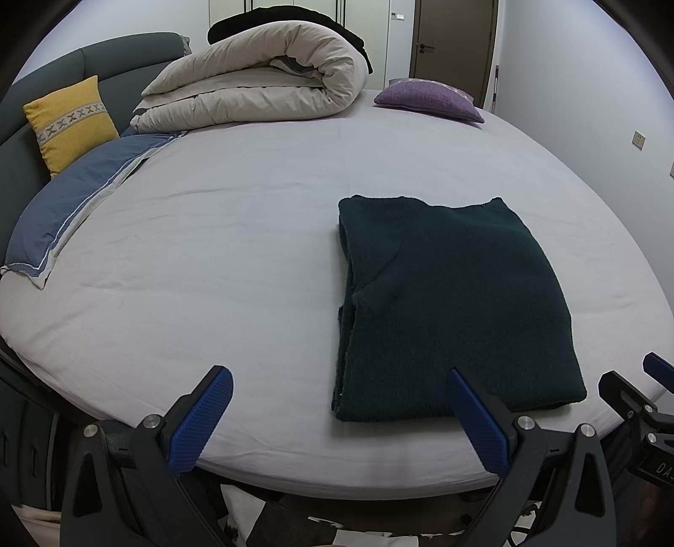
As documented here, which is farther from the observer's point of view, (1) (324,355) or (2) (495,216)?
(2) (495,216)

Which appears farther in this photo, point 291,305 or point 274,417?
point 291,305

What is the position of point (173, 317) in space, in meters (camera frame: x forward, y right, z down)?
(0.232, -0.172, 0.029)

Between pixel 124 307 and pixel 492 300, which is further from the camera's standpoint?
pixel 124 307

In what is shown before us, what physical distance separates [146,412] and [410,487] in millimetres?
232

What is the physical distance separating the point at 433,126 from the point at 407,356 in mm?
800

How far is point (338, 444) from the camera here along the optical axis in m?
0.167

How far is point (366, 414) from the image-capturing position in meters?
0.159

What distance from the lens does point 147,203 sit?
1.287 ft

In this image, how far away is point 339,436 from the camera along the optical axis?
17.1cm

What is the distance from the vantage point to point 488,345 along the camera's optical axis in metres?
0.183

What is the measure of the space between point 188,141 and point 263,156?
413 millimetres

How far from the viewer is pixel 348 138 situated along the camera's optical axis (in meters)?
0.538

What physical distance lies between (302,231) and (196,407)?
0.874ft

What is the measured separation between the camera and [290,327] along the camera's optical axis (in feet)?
0.755

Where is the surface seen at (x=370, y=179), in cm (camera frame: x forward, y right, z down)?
(40.3, 5.6, -18.6)

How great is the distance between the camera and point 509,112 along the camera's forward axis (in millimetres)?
1628

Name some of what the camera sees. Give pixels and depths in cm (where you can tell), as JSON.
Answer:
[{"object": "dark green knitted sweater", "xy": [446, 303], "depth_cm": 20.7}, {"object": "bed", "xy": [210, 261], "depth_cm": 28.3}, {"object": "rolled beige duvet", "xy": [261, 92], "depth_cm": 59.8}, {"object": "purple cushion", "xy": [429, 100], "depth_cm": 72.6}, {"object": "blue pillow", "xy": [71, 202]}, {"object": "yellow cushion", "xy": [70, 122]}]
